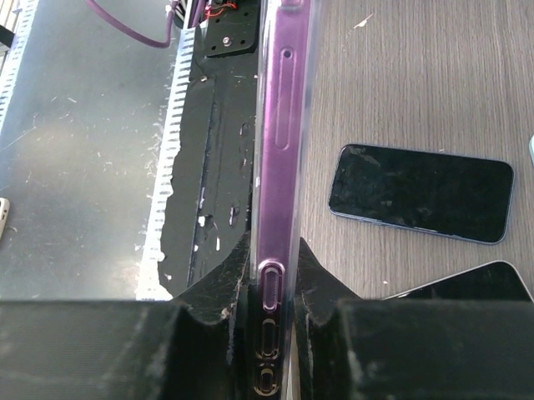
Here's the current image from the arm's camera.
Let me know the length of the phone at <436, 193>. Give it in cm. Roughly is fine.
14 cm
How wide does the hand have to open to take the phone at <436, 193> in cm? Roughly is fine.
7 cm
